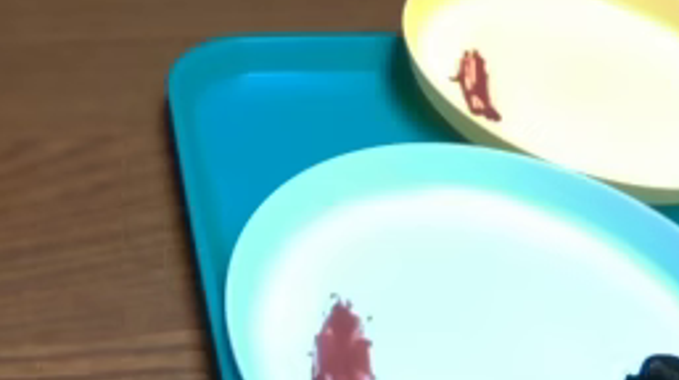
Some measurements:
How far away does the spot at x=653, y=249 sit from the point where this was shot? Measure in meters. Approximately 0.351 m.
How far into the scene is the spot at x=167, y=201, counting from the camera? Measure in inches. Looks like 13.9 in.
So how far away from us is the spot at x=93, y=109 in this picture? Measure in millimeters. The depth is 395 mm.
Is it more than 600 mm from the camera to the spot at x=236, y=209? no
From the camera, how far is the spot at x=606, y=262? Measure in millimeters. Roughly 355 mm.
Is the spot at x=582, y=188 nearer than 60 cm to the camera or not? yes
